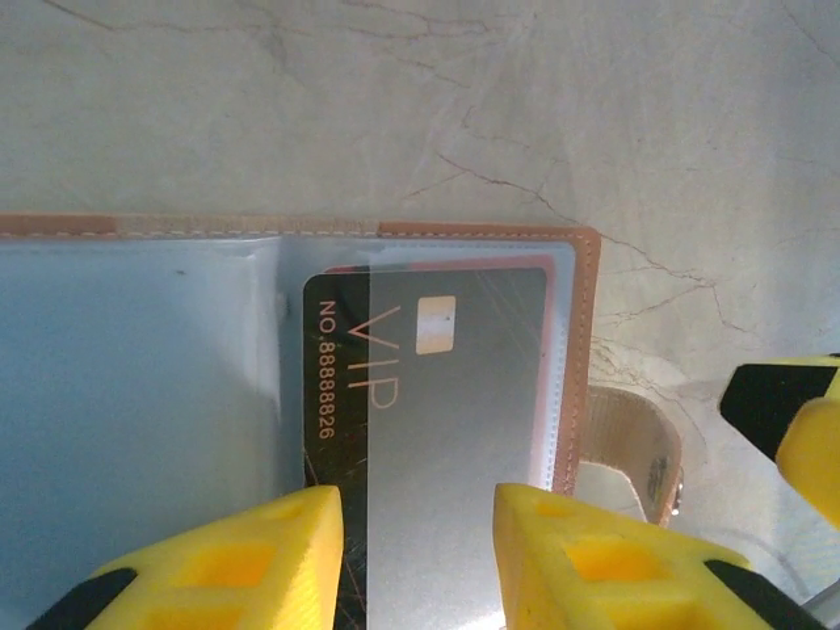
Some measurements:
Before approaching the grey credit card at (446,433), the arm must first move 0.6 cm to the right and 0.5 cm up.
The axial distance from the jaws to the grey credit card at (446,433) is 1.6 cm.
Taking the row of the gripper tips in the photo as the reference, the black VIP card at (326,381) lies above it.
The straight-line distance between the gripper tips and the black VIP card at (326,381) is 2.9 cm.
